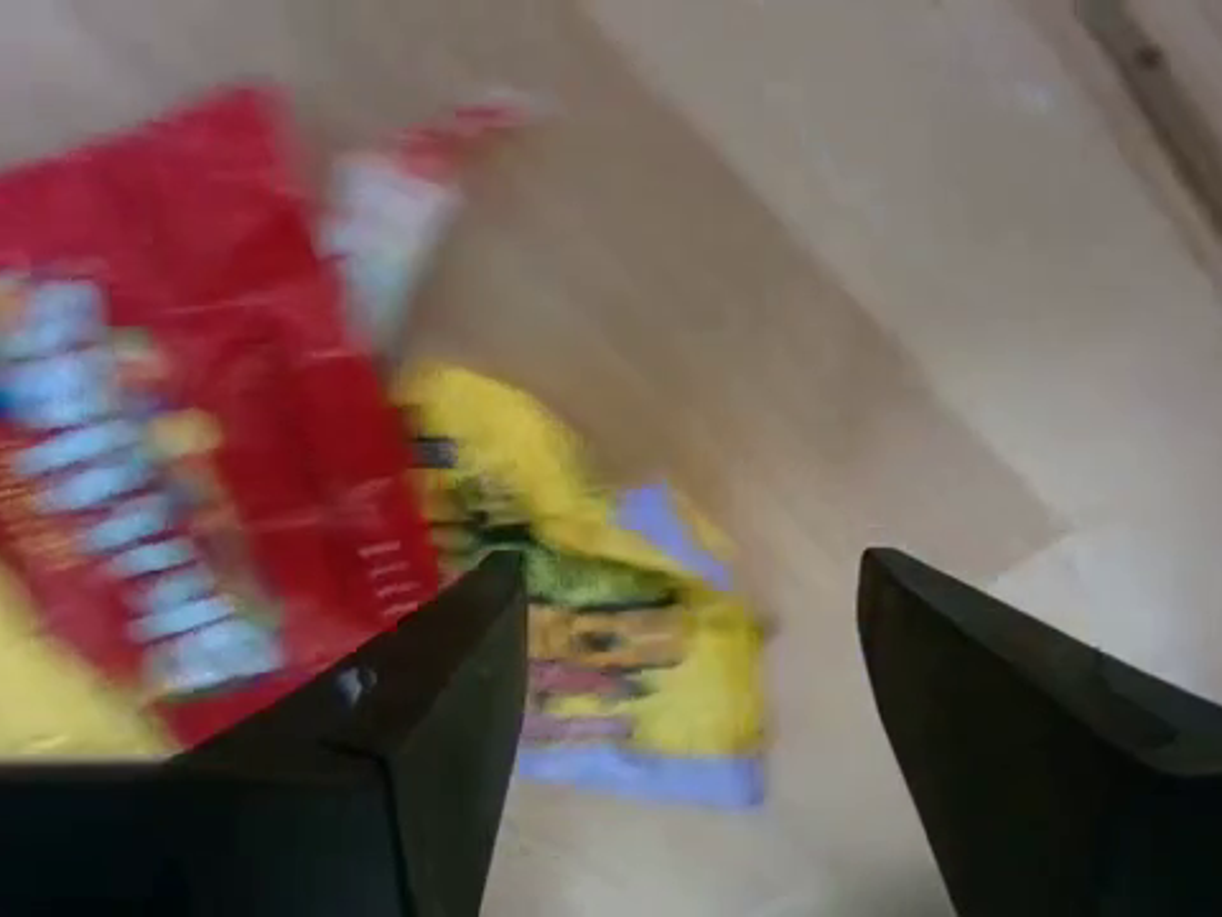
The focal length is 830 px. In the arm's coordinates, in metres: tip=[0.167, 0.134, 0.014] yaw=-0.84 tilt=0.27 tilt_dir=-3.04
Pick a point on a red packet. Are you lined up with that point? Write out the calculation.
Red packet: at (100, 294)
Spot straight below the gripper: (721, 558)
Gap right in the picture: about -0.078 m
Gap up in the picture: about 0.037 m
Picture right, in the arm's axes = (cos(yaw), sin(yaw)) = (cos(-0.84), sin(-0.84)) = (0.667, -0.745)
Picture up, in the arm's axes = (-sin(yaw), cos(yaw)) = (0.745, 0.667)
Move = gap right * picture right + gap up * picture up = -0.078 * (0.667, -0.745) + 0.037 * (0.745, 0.667) = (-0.024, 0.083) m
Goal = tip + move = (0.167, 0.134) + (-0.024, 0.083) = (0.143, 0.217) m
Distance to move = sqrt((-0.024)^2 + 0.083^2) = 0.086 m
Lined up (within 0.02 m)? 0.086 >= 0.02, so no
